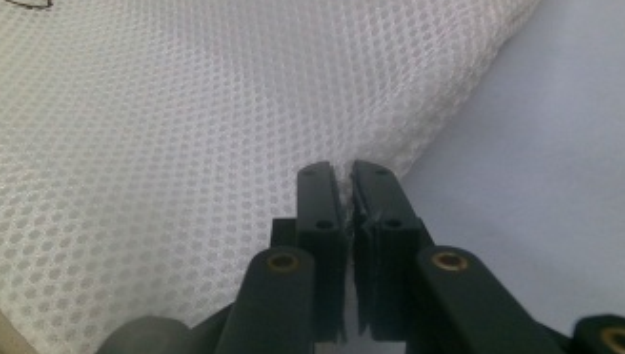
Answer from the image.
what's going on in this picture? a dark two-fingered gripper is held close to the edge of some white fabric with a honeycomb-like mesh, with a plain pale area beside it.
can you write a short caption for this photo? a black gripper reaches toward white mesh fabric.
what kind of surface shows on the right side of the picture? a plain, smooth pale surface
Which is nearer to the camera, would you say: the spot at pixel [201, 193] or the spot at pixel [313, 25]? the spot at pixel [201, 193]
Along the viewing direction, how far away is the spot at pixel [534, 303]? No need to be exact. Spell it out. eleven centimetres
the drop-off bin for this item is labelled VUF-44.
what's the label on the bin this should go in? the bin is labelled VUF-44.
